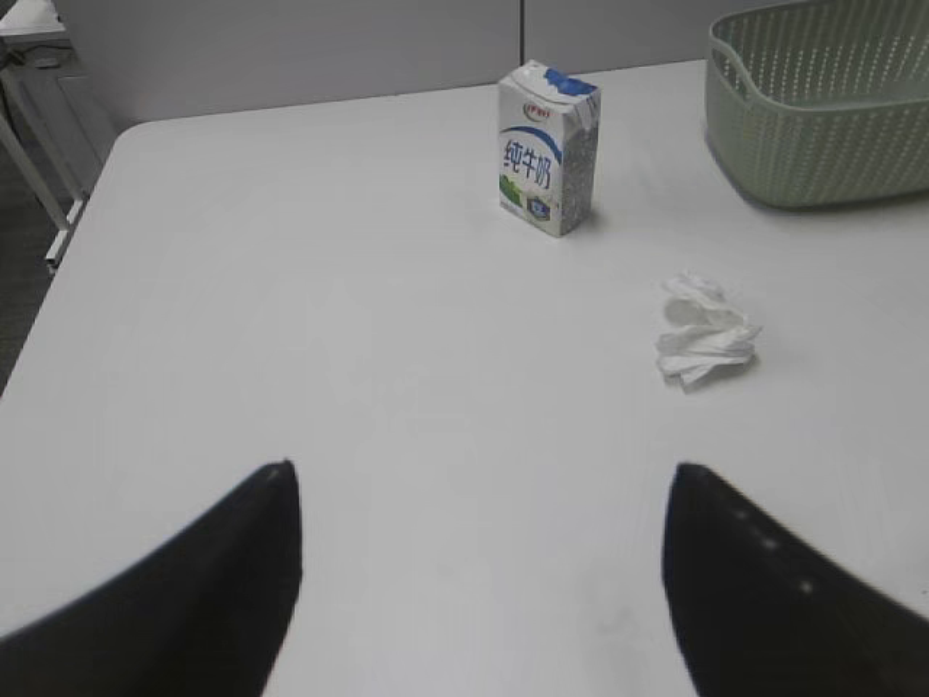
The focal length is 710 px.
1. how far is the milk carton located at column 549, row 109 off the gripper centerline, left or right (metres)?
Right 0.049 m
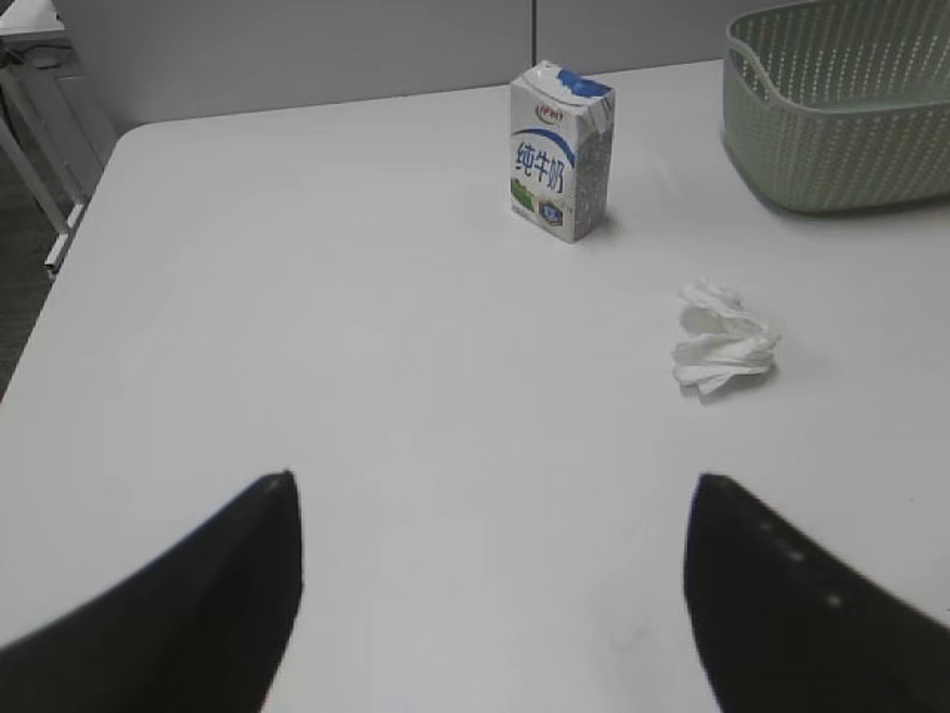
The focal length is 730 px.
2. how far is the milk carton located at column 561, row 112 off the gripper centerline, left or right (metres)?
Right 0.048 m
